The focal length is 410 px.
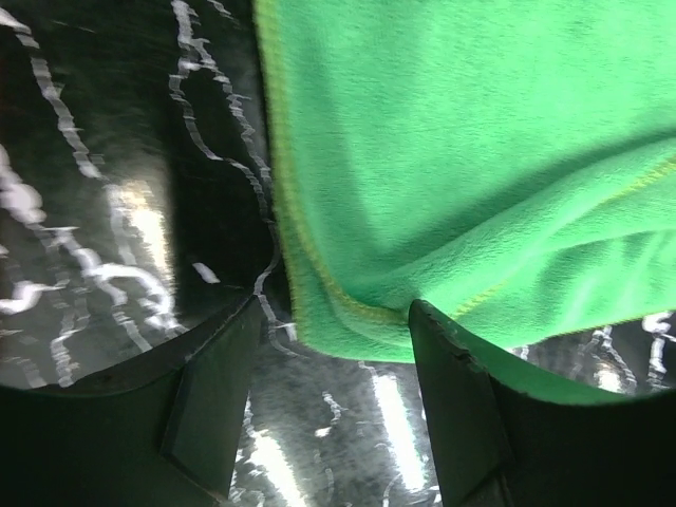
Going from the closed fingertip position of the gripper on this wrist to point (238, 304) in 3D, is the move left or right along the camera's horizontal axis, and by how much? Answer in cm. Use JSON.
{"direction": "left", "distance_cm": 3.1}

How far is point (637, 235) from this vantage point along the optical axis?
7.26 inches

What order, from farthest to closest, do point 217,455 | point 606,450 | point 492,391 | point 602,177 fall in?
1. point 602,177
2. point 217,455
3. point 492,391
4. point 606,450

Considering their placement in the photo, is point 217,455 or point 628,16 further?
point 628,16

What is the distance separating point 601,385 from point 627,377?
0.018 m

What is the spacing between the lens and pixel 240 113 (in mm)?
136

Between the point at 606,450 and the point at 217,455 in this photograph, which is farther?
the point at 217,455

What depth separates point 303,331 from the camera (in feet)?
0.492

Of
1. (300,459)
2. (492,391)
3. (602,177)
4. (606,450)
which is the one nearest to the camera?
(606,450)

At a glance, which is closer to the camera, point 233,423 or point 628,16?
point 233,423

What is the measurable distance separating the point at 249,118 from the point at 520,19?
0.320 feet

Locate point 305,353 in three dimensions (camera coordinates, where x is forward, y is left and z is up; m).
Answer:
(0.175, 0.014, -0.041)

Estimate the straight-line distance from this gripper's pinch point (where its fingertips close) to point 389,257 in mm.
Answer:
29

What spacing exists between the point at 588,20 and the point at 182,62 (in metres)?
0.140

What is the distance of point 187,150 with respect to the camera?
0.445 feet

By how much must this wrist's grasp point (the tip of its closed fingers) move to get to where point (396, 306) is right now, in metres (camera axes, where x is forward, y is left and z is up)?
(0.003, -0.023, 0.001)

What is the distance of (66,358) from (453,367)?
0.458 ft

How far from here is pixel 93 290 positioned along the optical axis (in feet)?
0.474

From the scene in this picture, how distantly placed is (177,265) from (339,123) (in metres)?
0.076

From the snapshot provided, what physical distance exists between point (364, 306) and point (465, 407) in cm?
6.7

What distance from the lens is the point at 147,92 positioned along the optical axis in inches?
5.00

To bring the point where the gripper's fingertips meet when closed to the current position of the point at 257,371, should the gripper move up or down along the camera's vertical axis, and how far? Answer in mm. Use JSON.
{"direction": "down", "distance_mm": 28}

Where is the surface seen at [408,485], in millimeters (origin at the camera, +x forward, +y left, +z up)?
(220, -37, -123)

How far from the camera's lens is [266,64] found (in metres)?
0.127

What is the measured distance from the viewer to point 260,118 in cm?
13.8

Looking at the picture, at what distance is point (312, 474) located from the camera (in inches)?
7.89

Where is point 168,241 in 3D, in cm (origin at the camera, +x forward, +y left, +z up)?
(14.5, 6.0, 0.6)
